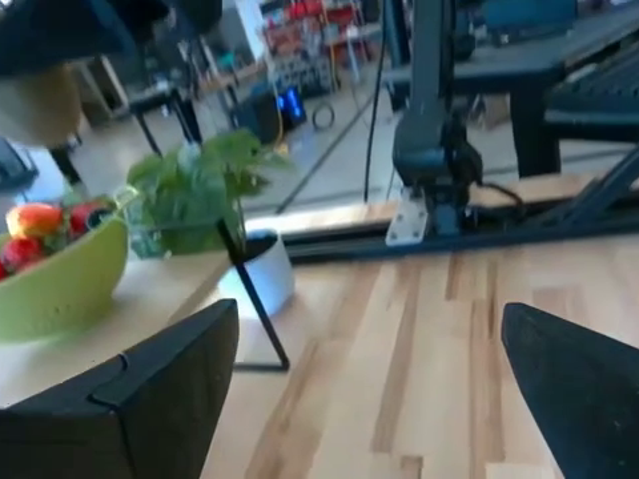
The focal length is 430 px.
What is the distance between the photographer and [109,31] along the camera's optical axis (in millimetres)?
216

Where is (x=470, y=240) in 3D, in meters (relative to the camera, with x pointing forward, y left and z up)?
(0.520, -0.184, -0.001)

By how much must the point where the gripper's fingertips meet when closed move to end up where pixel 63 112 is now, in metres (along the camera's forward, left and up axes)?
(0.129, 0.153, 0.089)

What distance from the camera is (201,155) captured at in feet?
1.429

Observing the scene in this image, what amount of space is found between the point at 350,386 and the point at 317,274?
211 mm

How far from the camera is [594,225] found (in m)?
0.461

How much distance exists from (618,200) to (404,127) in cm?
25.7

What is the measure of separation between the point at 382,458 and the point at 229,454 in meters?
0.137

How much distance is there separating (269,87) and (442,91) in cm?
449.6

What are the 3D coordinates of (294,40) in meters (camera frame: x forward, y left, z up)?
(4.810, 0.272, 2.214)

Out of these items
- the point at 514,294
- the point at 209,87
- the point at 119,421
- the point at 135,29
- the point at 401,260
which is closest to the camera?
the point at 119,421

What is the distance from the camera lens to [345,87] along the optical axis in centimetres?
517.1

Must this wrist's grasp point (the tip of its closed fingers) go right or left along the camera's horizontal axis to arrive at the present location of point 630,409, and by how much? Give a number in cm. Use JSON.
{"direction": "right", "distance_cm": 3.5}

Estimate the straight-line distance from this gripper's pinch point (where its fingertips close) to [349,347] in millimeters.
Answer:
348

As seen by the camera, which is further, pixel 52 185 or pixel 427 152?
pixel 52 185

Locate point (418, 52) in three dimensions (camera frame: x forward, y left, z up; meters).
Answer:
(0.489, -0.113, 0.214)

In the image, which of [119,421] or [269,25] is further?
[269,25]

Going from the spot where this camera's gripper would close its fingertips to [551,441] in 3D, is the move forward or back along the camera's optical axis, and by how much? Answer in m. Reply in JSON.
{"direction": "back", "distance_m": 0.023}

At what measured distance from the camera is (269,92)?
4542mm

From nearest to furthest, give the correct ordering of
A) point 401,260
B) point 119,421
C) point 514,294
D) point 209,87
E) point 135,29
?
point 119,421 < point 135,29 < point 514,294 < point 401,260 < point 209,87

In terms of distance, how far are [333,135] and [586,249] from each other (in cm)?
417.3

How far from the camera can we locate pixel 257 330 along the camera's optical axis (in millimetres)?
518

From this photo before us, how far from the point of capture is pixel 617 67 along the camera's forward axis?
2.091ft

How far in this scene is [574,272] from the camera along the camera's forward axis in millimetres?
433

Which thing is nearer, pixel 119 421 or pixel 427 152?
pixel 119 421

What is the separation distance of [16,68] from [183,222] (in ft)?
0.700

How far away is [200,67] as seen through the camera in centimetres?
449.9
